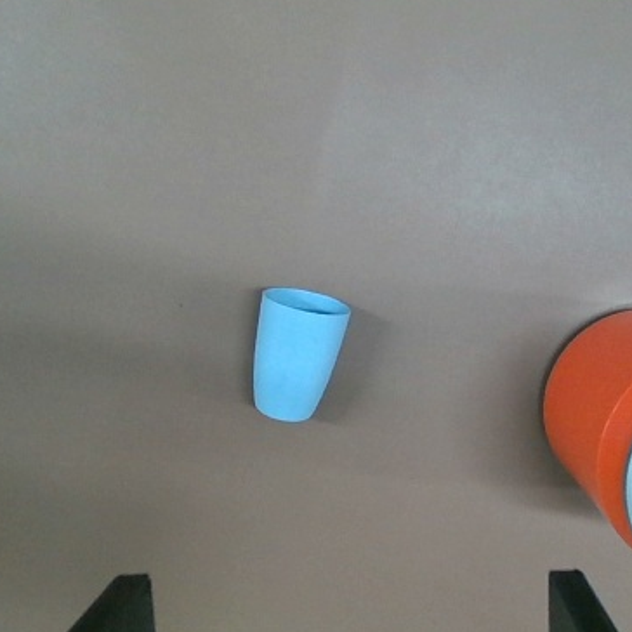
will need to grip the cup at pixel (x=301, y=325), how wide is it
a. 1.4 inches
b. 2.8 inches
b
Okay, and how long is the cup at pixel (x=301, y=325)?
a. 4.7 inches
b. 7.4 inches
a
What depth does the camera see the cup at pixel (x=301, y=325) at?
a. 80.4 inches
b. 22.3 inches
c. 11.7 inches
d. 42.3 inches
b
